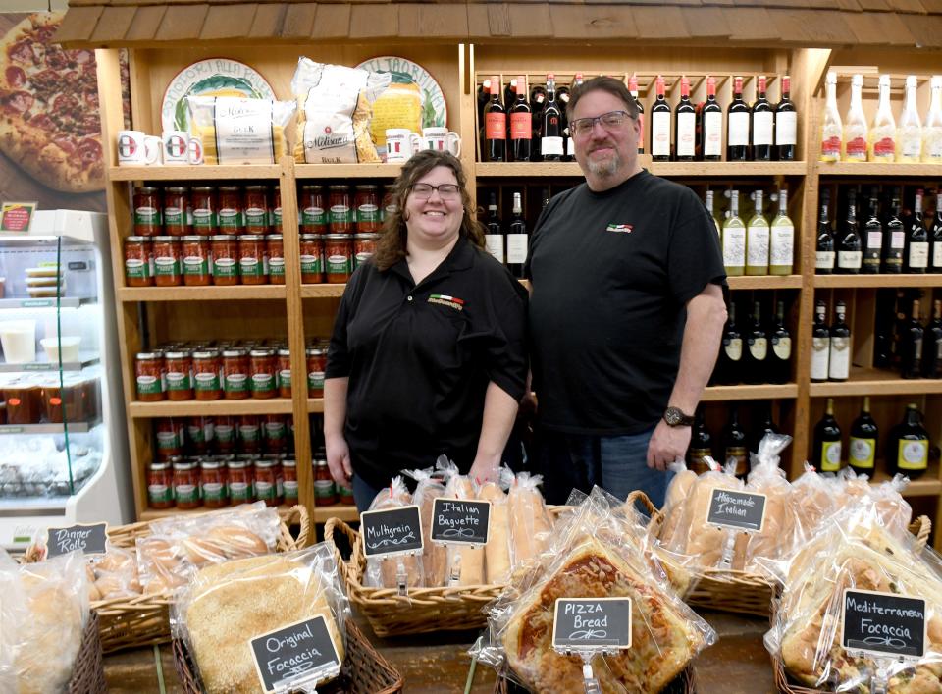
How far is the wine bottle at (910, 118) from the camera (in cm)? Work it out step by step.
Opposite edges: (912, 75), (908, 163)
Actual size ~ 35.8 cm
Size in pixels = sqrt((912 - 908)**2 + (163 - 75)**2) = 88 px
Focal length ~ 730 px
Distance = focal length * actual size / size in pixels = 730 * 35.8 / 88 = 297.0 cm
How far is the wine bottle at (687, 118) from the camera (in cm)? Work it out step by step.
Opposite edges: (685, 76), (685, 161)
Actual size ~ 32.3 cm
Size in pixels = 161 - 76 = 85 px
Distance = focal length * actual size / size in pixels = 730 * 32.3 / 85 = 277.4 cm
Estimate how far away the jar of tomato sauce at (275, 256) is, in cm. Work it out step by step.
Opposite edges: (274, 234), (275, 284)
Actual size ~ 18.6 cm
Size in pixels = sqrt((275 - 274)**2 + (284 - 234)**2) = 50 px
Distance = focal length * actual size / size in pixels = 730 * 18.6 / 50 = 271.6 cm
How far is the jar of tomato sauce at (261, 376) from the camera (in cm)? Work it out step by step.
Opposite edges: (262, 348), (263, 398)
Actual size ~ 19.3 cm
Size in pixels = sqrt((263 - 262)**2 + (398 - 348)**2) = 50 px
Distance = focal length * actual size / size in pixels = 730 * 19.3 / 50 = 281.8 cm
